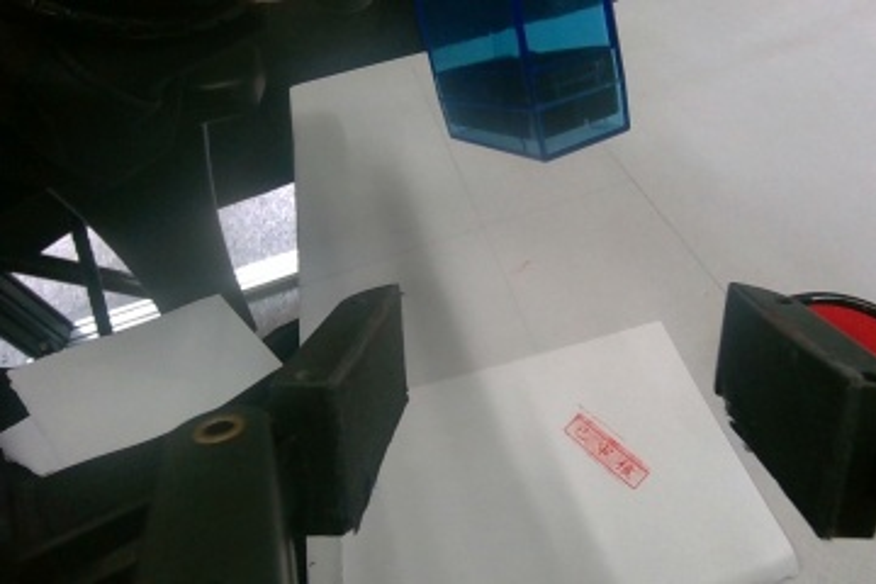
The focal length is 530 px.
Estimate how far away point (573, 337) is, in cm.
24.0
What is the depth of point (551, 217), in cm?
29.6
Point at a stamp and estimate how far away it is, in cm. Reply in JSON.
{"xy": [590, 434], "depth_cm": 20.7}
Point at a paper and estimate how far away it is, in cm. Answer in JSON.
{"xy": [120, 388], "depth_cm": 27.0}
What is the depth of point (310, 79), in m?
0.47
